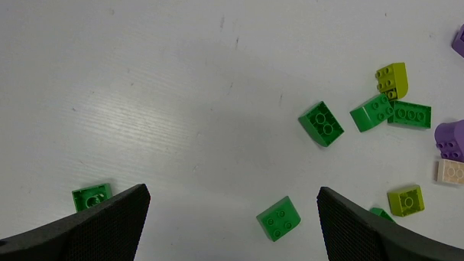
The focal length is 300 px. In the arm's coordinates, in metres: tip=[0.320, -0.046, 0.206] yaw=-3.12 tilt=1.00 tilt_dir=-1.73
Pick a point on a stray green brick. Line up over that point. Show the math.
Stray green brick: at (277, 221)
Going straight down, the gripper lands at: (194, 186)
Gap right in the picture ~ 0.094 m
Gap up in the picture ~ -0.039 m
Picture right, in the arm's axes = (cos(yaw), sin(yaw)) = (cos(-3.12), sin(-3.12)) = (-1.000, -0.022)
Picture up, in the arm's axes = (-sin(yaw), cos(yaw)) = (0.022, -1.000)
Move = gap right * picture right + gap up * picture up = 0.094 * (-1.000, -0.022) + (-0.039) * (0.022, -1.000) = (-0.095, 0.037) m
Target = tip + move = (0.320, -0.046) + (-0.095, 0.037) = (0.225, -0.009) m
Length of the move = sqrt((-0.095)**2 + 0.037**2) = 0.102 m
Lined up before the move (within 0.02 m)? 0.102 >= 0.02, so no
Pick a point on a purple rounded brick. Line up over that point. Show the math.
Purple rounded brick: at (459, 143)
Going straight down, the gripper lands at: (194, 186)
Gap right in the picture ~ 0.352 m
Gap up in the picture ~ 0.059 m
Picture right, in the arm's axes = (cos(yaw), sin(yaw)) = (cos(-3.12), sin(-3.12)) = (-1.000, -0.022)
Picture up, in the arm's axes = (-sin(yaw), cos(yaw)) = (0.022, -1.000)
Move = gap right * picture right + gap up * picture up = 0.352 * (-1.000, -0.022) + 0.059 * (0.022, -1.000) = (-0.351, -0.067) m
Target = tip + move = (0.320, -0.046) + (-0.351, -0.067) = (-0.031, -0.113) m
Length of the move = sqrt((-0.351)**2 + (-0.067)**2) = 0.357 m
Lined up before the move (within 0.02 m)? 0.357 >= 0.02, so no
